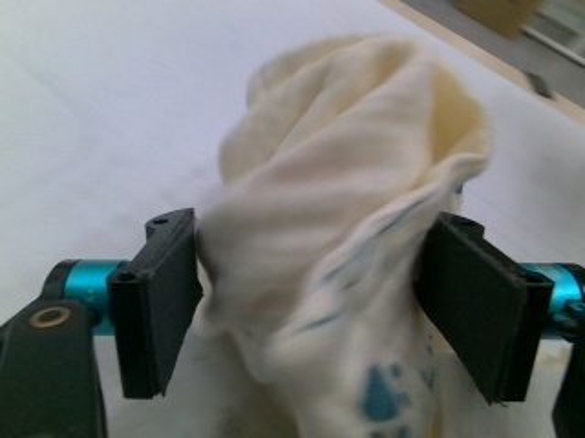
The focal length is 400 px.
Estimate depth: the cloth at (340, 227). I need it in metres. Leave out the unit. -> 0.082
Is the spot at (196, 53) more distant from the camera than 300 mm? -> No.
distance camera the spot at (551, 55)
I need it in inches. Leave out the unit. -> 105.9
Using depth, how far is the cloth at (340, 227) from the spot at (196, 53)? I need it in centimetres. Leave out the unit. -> 19.9
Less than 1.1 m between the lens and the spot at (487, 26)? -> No.
